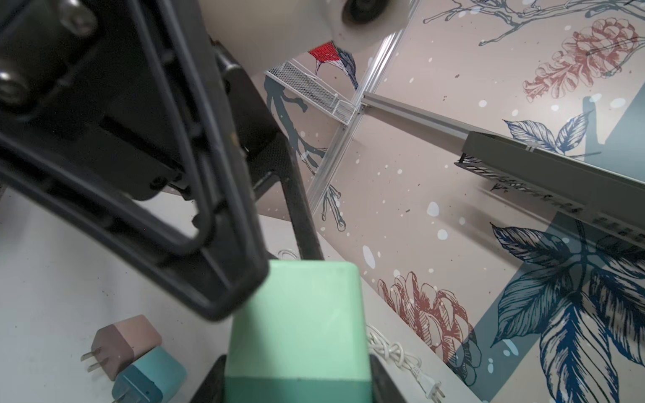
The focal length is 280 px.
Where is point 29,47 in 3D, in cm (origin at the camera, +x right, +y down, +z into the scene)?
(-6.4, -3.2, 5.7)

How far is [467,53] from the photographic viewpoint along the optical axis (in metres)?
0.73

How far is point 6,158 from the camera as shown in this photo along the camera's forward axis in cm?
5.6

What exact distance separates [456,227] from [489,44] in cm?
41.0

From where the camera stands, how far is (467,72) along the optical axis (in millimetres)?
722

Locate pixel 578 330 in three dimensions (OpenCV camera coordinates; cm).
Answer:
(42.6, 20.4, 51.2)

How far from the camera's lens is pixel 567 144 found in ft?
1.89

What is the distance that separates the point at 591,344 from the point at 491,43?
598mm

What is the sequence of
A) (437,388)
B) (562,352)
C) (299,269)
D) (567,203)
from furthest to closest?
(562,352), (437,388), (567,203), (299,269)

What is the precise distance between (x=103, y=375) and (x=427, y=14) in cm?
98.7

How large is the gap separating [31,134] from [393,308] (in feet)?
2.45

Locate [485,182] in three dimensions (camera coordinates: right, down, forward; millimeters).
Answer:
(351, -38, 651)

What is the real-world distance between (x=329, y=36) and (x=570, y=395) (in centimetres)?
66.0

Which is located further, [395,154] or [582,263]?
[395,154]

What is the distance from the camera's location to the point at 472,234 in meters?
0.65

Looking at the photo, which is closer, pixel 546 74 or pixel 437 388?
pixel 437 388

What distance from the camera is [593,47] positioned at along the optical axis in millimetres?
581

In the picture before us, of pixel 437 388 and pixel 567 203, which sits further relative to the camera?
pixel 437 388

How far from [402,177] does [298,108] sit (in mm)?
337

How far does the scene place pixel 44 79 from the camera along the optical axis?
0.06 metres

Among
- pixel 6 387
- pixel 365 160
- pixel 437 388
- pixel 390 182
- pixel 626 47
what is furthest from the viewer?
pixel 365 160

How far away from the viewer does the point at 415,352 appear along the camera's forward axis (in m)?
0.57

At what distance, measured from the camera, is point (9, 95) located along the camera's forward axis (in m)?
0.06
